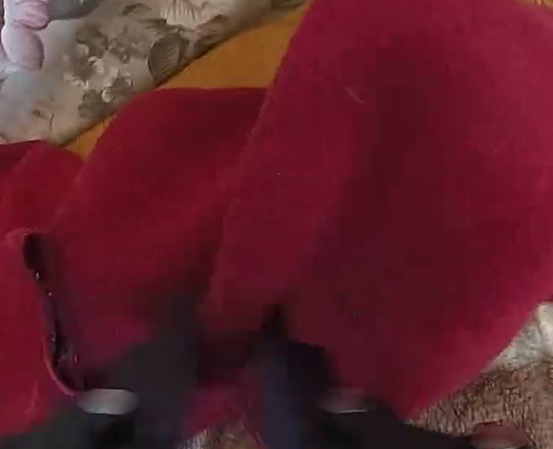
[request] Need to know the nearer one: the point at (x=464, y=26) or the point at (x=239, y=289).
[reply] The point at (x=464, y=26)
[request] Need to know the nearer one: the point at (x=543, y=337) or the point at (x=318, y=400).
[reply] The point at (x=318, y=400)
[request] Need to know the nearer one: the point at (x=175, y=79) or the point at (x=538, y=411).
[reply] The point at (x=538, y=411)
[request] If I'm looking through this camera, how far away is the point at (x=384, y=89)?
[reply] ~81 mm
